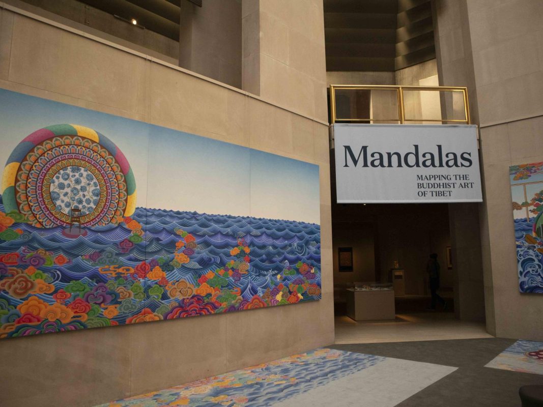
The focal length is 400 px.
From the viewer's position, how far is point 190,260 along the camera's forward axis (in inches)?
226

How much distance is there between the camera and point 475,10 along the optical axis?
9.40 meters

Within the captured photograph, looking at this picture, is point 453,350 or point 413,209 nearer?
point 453,350

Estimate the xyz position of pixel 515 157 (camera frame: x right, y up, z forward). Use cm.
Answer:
(521, 97, 868)

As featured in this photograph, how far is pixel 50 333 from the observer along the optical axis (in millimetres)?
4396

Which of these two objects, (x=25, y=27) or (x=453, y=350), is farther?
(x=453, y=350)

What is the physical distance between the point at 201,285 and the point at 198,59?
6.35m

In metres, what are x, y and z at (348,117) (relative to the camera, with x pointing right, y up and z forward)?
(1.71, 1.89, 8.91)

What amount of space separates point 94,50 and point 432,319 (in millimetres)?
10040

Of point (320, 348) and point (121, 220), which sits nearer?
point (121, 220)

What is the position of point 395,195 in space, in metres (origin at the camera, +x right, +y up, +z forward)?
(2.69, 0.18, 8.80)

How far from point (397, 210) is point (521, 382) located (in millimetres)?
12545

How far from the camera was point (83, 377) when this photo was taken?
4573 mm

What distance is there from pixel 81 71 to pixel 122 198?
5.31 feet

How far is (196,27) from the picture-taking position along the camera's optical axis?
33.1 ft

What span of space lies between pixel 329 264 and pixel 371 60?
36.5 feet

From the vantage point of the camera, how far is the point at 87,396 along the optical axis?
4582 millimetres

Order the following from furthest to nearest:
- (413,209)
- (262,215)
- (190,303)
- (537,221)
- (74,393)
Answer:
1. (413,209)
2. (537,221)
3. (262,215)
4. (190,303)
5. (74,393)

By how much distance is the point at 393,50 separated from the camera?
1572 centimetres

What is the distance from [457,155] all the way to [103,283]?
7762 millimetres

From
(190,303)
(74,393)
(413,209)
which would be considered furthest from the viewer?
(413,209)

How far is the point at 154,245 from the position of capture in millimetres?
5361

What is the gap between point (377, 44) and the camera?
15408mm
